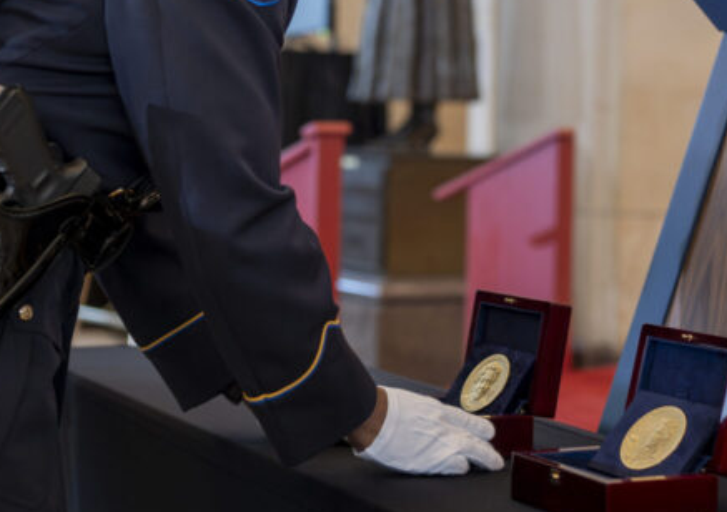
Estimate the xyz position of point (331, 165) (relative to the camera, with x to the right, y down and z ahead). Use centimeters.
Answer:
(-11, -31, 530)

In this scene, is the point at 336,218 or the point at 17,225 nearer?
the point at 17,225

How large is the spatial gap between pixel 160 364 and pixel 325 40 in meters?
6.68

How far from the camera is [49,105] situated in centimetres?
141

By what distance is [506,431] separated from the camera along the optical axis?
1608mm

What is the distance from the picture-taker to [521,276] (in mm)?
5283

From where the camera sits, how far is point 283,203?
136cm

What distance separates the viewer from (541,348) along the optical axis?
161 cm

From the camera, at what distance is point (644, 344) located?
4.78ft

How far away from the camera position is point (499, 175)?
541 centimetres

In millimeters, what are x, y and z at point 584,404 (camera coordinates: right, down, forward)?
(649, 434, 4594)

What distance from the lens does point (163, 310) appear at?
164 cm

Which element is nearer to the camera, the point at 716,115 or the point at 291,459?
the point at 291,459

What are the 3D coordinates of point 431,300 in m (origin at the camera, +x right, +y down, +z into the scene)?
(0.27, 0.17, 6.11)

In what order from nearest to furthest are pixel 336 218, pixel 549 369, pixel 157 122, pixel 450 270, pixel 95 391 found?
pixel 157 122 → pixel 549 369 → pixel 95 391 → pixel 336 218 → pixel 450 270

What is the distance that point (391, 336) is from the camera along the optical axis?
18.6 feet

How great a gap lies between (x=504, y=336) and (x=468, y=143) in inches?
326

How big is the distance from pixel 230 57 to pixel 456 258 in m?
5.03

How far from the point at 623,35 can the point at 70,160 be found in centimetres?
440

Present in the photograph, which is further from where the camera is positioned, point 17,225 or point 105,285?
point 105,285

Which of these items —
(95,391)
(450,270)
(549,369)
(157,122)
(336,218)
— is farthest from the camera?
(450,270)

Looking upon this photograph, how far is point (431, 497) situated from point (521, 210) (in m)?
3.94

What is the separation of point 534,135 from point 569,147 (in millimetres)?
798
